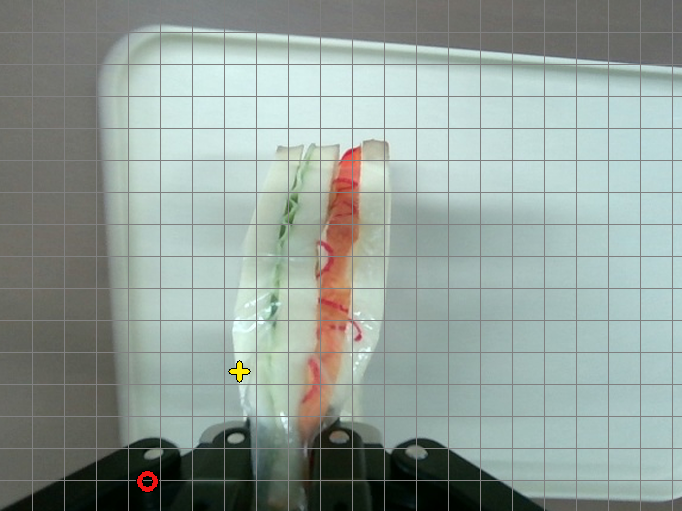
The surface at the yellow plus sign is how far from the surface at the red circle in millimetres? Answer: About 35 millimetres.
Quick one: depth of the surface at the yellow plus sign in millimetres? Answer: Looks like 127 millimetres.
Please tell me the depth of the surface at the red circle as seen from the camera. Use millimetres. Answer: 101 millimetres, roughly.
